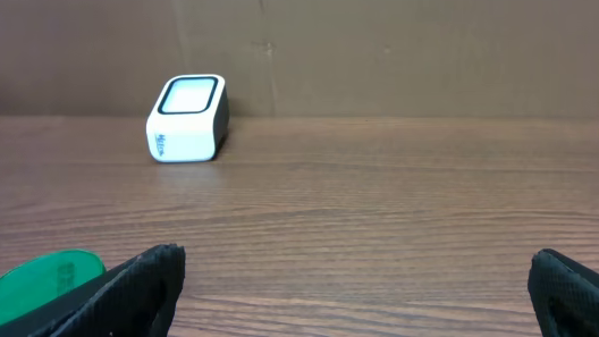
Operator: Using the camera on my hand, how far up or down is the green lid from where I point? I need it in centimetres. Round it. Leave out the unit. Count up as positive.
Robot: -10
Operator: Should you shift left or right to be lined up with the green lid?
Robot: left
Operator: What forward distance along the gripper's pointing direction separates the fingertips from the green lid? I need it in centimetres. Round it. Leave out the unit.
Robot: 10
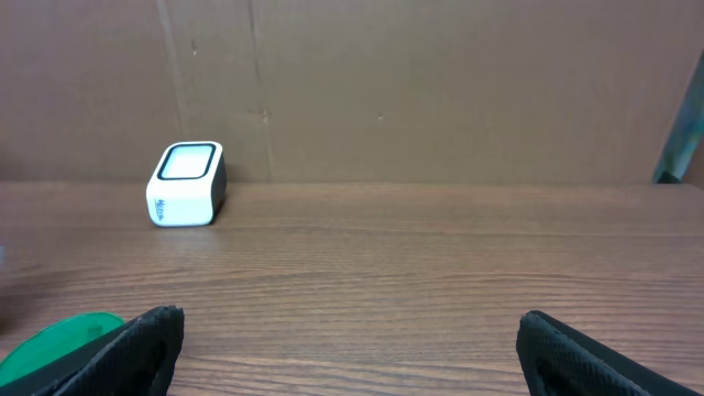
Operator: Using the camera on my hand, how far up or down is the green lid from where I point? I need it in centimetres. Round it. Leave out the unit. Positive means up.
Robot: -10
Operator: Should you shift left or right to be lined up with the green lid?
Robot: left
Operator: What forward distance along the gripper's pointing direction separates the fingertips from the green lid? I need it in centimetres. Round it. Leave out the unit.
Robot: 10
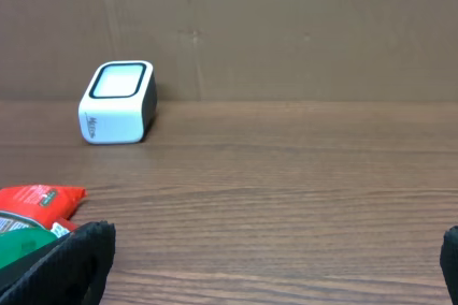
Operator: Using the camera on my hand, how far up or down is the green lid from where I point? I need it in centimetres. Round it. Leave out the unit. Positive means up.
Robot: -10
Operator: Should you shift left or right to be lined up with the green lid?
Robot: left
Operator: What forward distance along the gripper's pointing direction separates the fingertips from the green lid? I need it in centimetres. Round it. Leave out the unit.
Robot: 10
